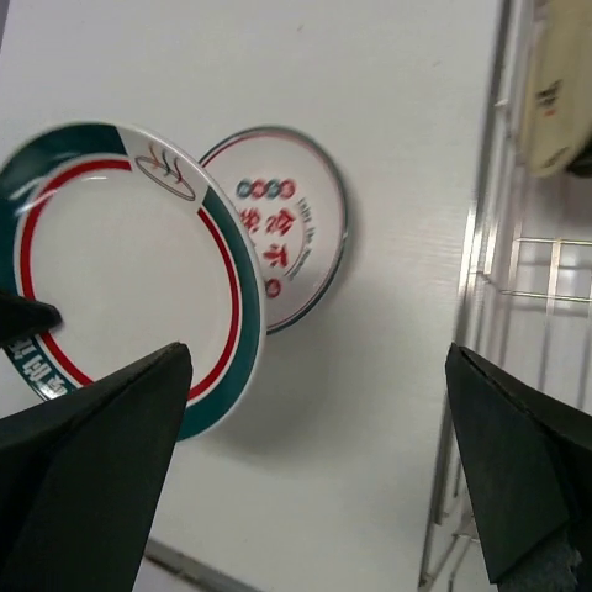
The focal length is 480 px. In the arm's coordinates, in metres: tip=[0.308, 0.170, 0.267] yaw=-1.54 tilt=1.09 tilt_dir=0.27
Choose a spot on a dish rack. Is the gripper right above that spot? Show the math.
Dish rack: at (575, 262)
Spot straight below the gripper: (468, 370)
Error right in the picture: about 0.080 m
Error up in the picture: about 0.076 m
Picture right, in the arm's axes = (cos(yaw), sin(yaw)) = (cos(-1.54), sin(-1.54)) = (0.031, -1.000)
Picture up, in the arm's axes = (-sin(yaw), cos(yaw)) = (1.000, 0.031)
Move = error right * picture right + error up * picture up = 0.080 * (0.031, -1.000) + 0.076 * (1.000, 0.031) = (0.078, -0.078) m
New position = tip + move = (0.308, 0.170) + (0.078, -0.078) = (0.386, 0.092) m
Length of the move = sqrt(0.078^2 + (-0.078)^2) = 0.110 m
Lined up (within 0.02 m)? 0.110 >= 0.02, so no
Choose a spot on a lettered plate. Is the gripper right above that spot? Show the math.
Lettered plate: at (281, 181)
Spot straight below the gripper: (468, 370)
Error right in the picture: about -0.159 m
Error up in the picture: about 0.171 m
Picture right, in the arm's axes = (cos(yaw), sin(yaw)) = (cos(-1.54), sin(-1.54)) = (0.031, -1.000)
Picture up, in the arm's axes = (-sin(yaw), cos(yaw)) = (1.000, 0.031)
Move = error right * picture right + error up * picture up = -0.159 * (0.031, -1.000) + 0.171 * (1.000, 0.031) = (0.166, 0.164) m
New position = tip + move = (0.308, 0.170) + (0.166, 0.164) = (0.474, 0.334) m
Length of the move = sqrt(0.166^2 + 0.164^2) = 0.233 m
Lined up (within 0.02 m)? 0.233 >= 0.02, so no
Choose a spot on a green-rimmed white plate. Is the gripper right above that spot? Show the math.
Green-rimmed white plate: at (106, 227)
Spot straight below the gripper: (468, 370)
Error right in the picture: about -0.183 m
Error up in the picture: about 0.085 m
Picture right, in the arm's axes = (cos(yaw), sin(yaw)) = (cos(-1.54), sin(-1.54)) = (0.031, -1.000)
Picture up, in the arm's axes = (-sin(yaw), cos(yaw)) = (1.000, 0.031)
Move = error right * picture right + error up * picture up = -0.183 * (0.031, -1.000) + 0.085 * (1.000, 0.031) = (0.079, 0.186) m
New position = tip + move = (0.308, 0.170) + (0.079, 0.186) = (0.387, 0.356) m
Length of the move = sqrt(0.079^2 + 0.186^2) = 0.202 m
Lined up (within 0.02 m)? 0.202 >= 0.02, so no
